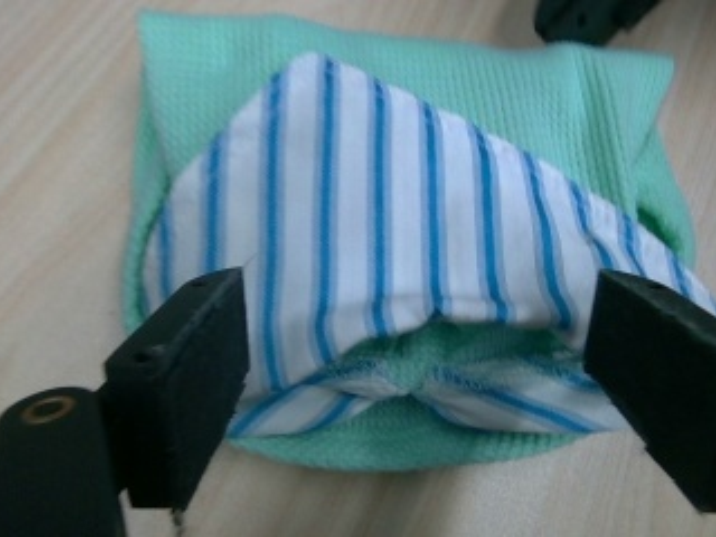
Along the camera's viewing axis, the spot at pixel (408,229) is 11cm out.
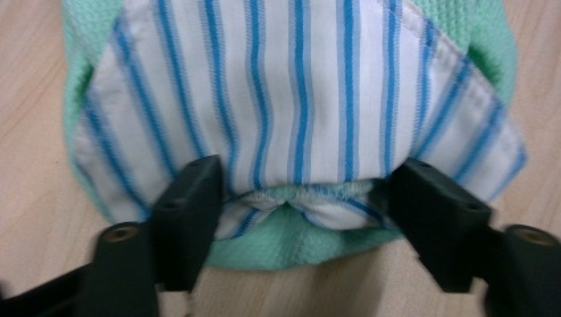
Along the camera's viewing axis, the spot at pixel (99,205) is 9cm out.
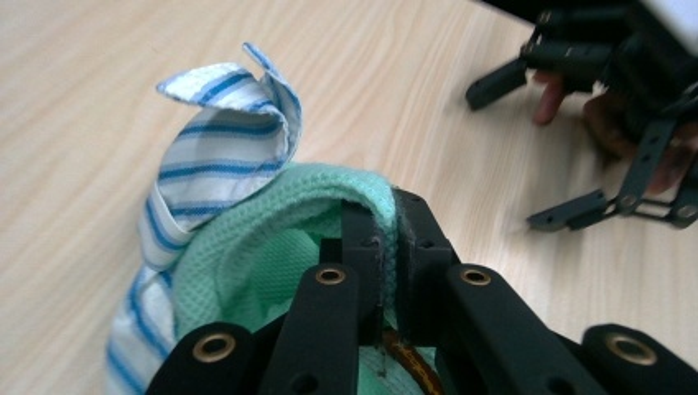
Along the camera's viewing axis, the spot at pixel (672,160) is 19cm out.
